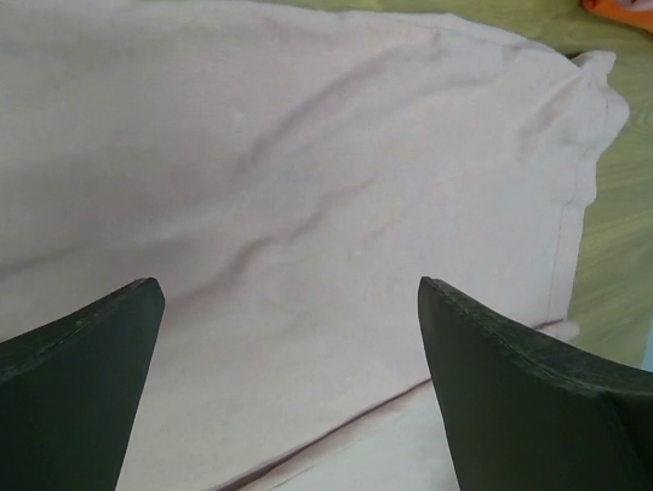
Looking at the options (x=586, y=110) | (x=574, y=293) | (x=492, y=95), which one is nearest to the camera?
(x=492, y=95)

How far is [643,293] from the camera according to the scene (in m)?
0.521

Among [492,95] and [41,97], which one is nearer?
[41,97]

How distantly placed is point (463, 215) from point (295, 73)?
5.78 inches

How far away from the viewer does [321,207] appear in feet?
0.759

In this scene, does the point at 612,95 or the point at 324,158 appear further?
the point at 612,95

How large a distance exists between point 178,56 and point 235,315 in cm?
11.3

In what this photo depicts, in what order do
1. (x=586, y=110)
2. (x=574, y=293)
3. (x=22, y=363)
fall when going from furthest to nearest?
(x=574, y=293) > (x=586, y=110) > (x=22, y=363)

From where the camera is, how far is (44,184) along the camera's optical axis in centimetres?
15.8

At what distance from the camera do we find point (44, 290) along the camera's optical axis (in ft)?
0.544

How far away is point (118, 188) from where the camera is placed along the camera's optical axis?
17.3 cm

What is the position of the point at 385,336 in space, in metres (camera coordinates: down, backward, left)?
(0.053, -0.282, -0.035)

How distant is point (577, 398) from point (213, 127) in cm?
16.2

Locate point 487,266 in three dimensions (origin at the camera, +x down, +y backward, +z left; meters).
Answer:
(0.014, -0.328, -0.110)

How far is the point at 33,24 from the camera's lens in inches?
5.71

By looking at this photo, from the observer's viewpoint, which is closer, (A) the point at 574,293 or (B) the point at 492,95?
(B) the point at 492,95

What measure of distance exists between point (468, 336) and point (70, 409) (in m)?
0.086

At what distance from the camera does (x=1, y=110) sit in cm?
14.6

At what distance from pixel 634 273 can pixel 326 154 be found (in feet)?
1.363

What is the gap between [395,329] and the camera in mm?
286

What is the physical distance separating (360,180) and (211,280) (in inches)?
3.57

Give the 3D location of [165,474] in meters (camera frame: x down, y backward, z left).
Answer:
(0.105, -0.215, 0.074)

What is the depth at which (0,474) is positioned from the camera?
0.238ft
